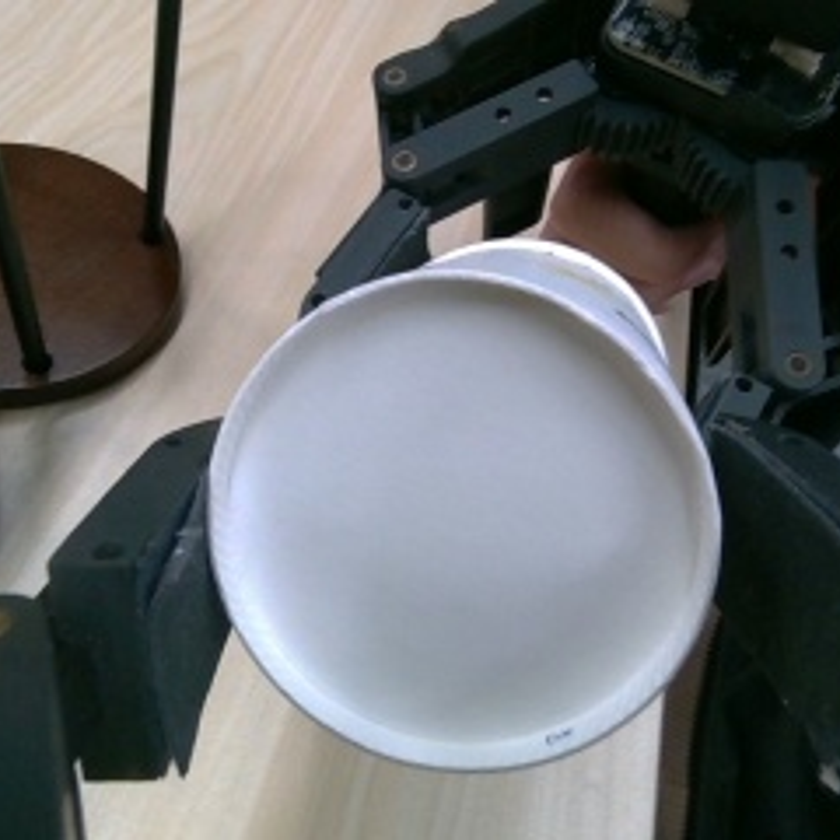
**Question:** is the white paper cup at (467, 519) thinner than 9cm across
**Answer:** Yes

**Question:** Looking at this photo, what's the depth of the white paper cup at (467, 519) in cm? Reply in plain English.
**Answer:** Maybe 8.1cm.

